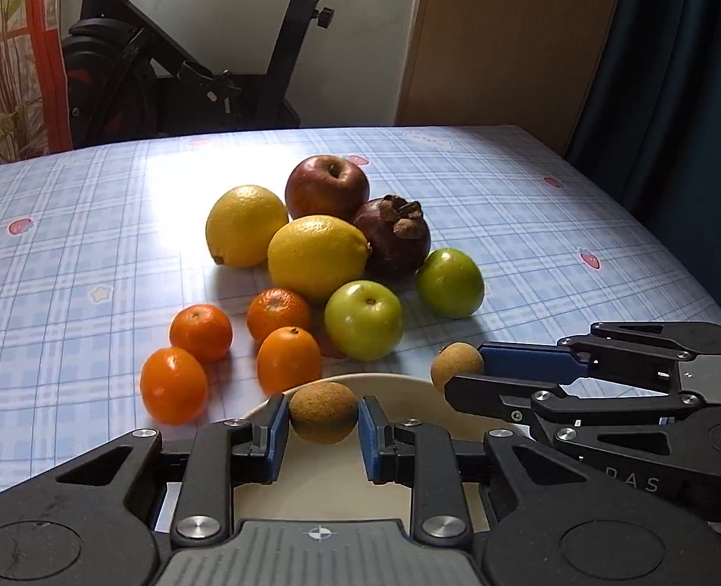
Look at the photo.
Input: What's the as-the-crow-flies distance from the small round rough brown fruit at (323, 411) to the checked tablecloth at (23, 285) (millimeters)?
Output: Roughly 270 millimeters.
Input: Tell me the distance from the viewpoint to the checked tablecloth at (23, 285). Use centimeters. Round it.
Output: Somewhere near 24 centimeters.
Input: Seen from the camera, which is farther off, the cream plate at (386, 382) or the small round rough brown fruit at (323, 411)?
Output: The cream plate is farther.
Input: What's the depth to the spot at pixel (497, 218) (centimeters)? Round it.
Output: The camera is 41 centimeters from the spot at pixel (497, 218).
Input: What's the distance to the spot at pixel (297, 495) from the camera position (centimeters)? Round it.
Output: Looks like 19 centimeters.
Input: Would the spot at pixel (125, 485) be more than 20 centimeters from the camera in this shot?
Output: No
